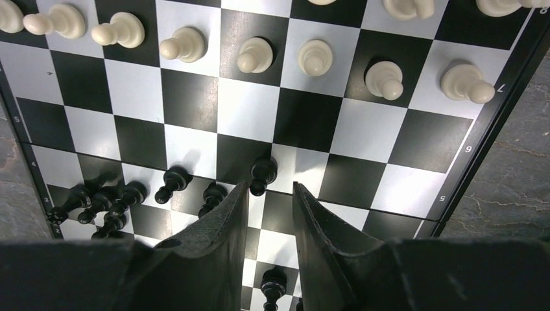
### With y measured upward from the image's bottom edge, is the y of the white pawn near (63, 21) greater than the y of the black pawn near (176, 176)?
yes

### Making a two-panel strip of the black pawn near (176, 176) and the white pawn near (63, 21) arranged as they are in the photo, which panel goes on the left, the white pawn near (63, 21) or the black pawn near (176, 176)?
the white pawn

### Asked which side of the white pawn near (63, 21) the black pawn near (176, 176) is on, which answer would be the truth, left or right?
right

